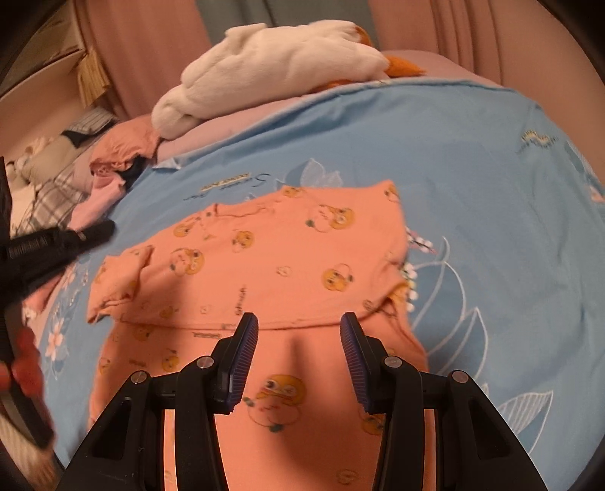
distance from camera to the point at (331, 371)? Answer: 0.141 m
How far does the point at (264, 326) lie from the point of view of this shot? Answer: 0.175 m
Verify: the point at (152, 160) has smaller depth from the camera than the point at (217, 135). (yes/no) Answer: No
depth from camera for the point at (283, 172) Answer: 0.326 m
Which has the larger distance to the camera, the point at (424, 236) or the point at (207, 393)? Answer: The point at (424, 236)
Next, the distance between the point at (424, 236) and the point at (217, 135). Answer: 0.440 m
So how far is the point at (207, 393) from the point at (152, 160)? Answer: 0.665 m
